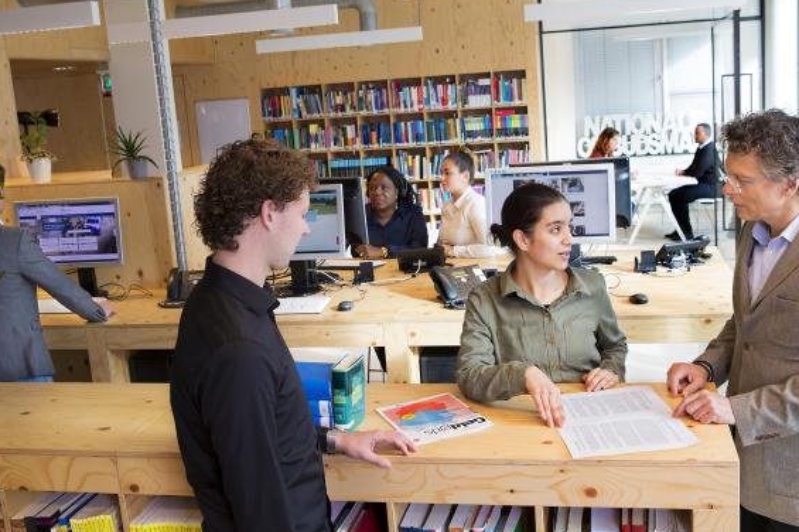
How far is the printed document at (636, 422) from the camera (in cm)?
200.8
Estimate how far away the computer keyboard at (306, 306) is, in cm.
388.7
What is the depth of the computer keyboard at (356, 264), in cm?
488.3
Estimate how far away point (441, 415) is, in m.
2.135
